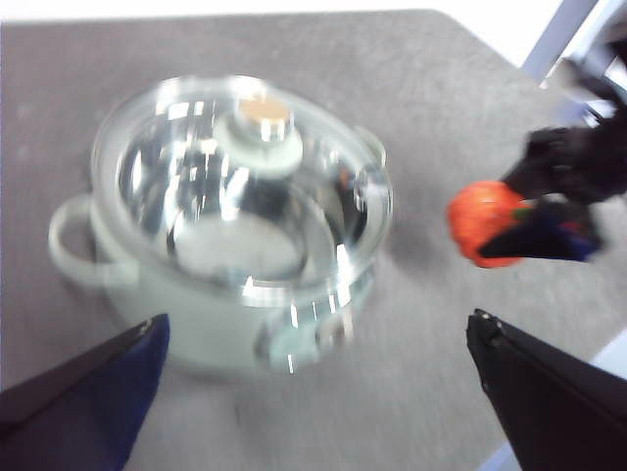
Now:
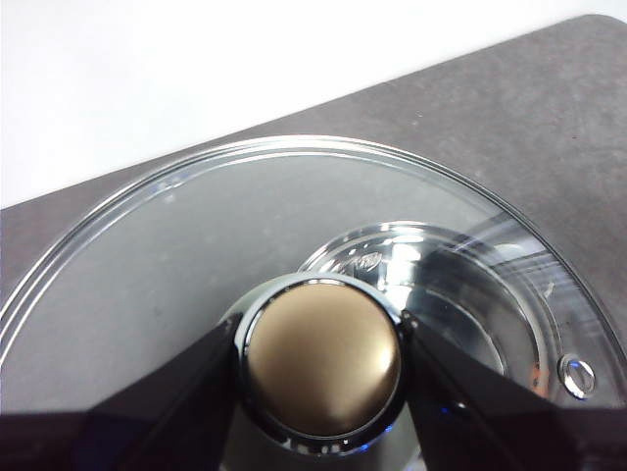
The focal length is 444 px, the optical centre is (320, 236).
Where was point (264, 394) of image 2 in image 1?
moved
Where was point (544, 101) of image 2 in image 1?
[391, 62]
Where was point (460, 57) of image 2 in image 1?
[323, 12]
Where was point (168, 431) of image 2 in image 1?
on the gripper
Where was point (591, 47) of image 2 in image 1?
[432, 32]
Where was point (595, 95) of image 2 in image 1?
[432, 66]
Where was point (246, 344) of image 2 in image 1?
moved
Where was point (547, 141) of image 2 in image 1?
[390, 91]
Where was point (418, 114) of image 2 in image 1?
[279, 46]
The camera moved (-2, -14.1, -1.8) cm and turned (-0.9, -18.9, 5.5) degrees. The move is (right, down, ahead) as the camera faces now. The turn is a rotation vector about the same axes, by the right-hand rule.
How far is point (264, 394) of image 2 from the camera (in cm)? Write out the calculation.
Same point in image 1: it moved, so can't triangulate
Estimated depth ~ 10.0 cm
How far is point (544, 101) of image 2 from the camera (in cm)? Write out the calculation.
Same point in image 1: (391, 62)
Lens distortion: small
Corrected for the turn = (391, 62) rotated by (0.9, 18.9, -5.5) degrees = (536, 20)
Parallax in y = 20 - 101 = -81 px
Pixels from centre = 20 - 236 = -216 px
Depth = (focal length * move down - pixels from centre * move ahead) / parallax = (444 * (-14.1) - (-216) * (-1.8)) / (-81) = (-6260.4 - 388.8) / (-81) = -6649.2 / (-81) = 82.1 cm
